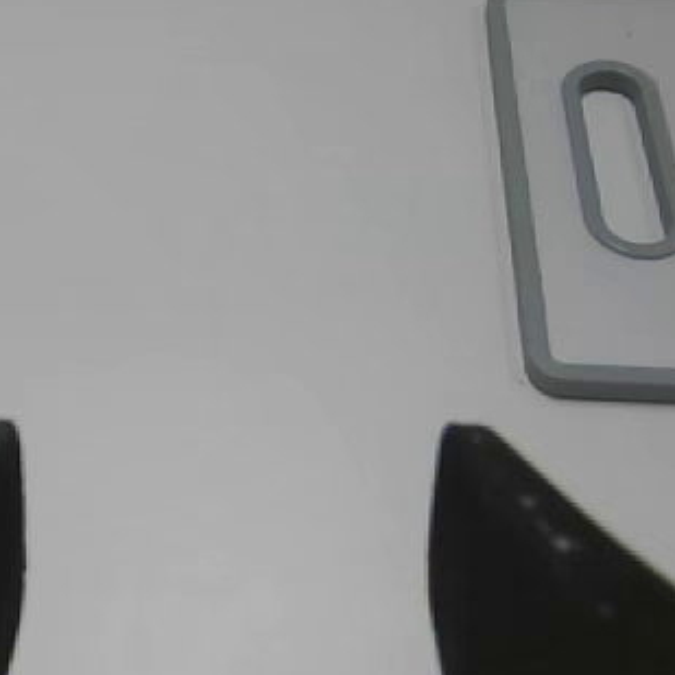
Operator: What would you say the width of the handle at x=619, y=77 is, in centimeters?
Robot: 4.0
